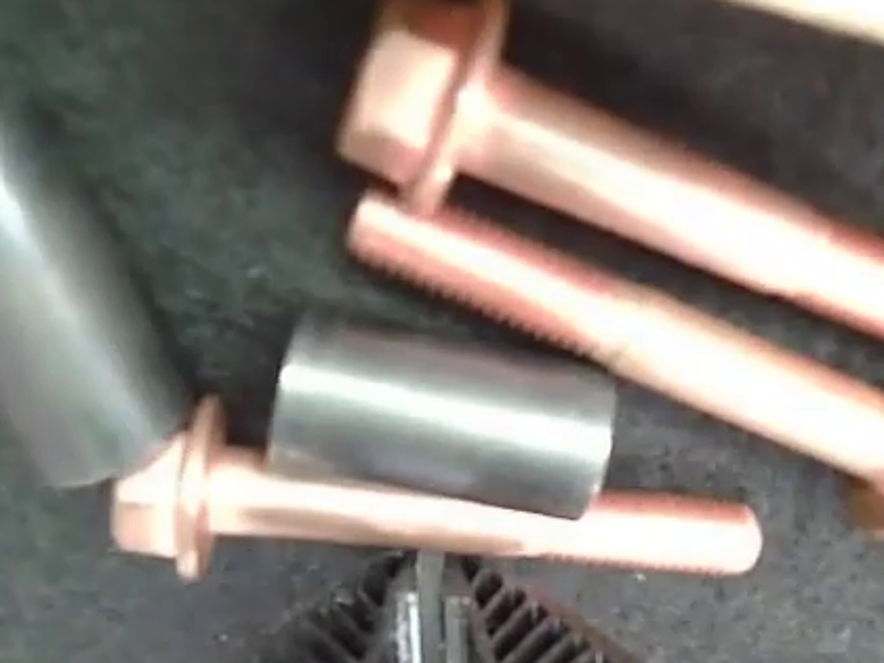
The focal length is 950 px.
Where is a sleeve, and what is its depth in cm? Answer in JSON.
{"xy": [443, 419], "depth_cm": 11.0}
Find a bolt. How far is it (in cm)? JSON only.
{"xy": [440, 520], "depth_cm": 12.0}
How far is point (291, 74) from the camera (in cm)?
10.5
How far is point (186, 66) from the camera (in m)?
0.10
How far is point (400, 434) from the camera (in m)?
0.11
